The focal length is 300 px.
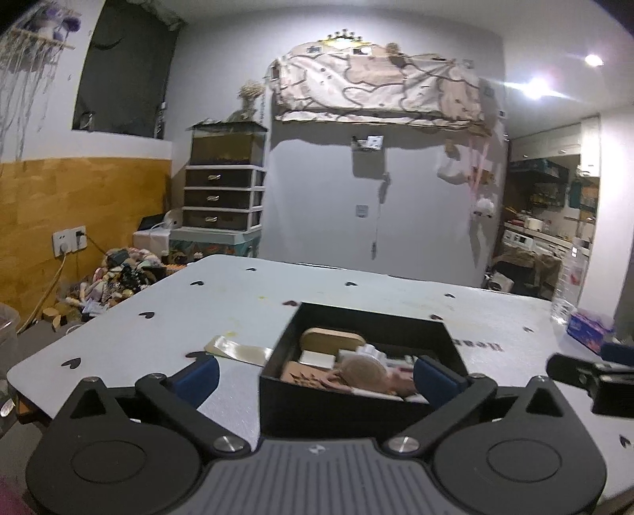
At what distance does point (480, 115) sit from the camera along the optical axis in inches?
39.75

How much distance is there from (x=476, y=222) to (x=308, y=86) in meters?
1.014

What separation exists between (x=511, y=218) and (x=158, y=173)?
345.6 cm

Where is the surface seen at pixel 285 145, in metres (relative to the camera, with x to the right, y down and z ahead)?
(-0.146, -0.674, 1.275)

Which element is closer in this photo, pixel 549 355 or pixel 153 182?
pixel 549 355

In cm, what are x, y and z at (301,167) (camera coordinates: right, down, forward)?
(-7.1, -56.8, 130.1)

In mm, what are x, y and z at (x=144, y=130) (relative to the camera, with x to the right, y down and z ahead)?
(-884, -817, 1175)

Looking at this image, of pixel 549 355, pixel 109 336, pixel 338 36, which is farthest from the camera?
pixel 338 36

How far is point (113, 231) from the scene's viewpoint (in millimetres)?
1043

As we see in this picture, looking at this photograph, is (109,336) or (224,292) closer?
(109,336)

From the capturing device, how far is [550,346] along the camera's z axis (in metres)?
0.458

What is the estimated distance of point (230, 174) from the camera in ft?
3.724

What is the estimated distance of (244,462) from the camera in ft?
0.165

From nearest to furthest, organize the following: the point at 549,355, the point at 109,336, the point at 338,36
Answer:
the point at 109,336 → the point at 549,355 → the point at 338,36

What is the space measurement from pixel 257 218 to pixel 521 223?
2.718 meters

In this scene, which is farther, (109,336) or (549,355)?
(549,355)

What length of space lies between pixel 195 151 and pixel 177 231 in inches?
14.76

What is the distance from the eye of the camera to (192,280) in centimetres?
63.0

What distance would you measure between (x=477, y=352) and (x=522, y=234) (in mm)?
2830

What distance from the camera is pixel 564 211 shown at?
7.308 feet

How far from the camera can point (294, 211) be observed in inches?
54.04

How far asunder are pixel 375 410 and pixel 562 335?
1.967 feet

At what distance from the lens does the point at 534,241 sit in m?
2.284
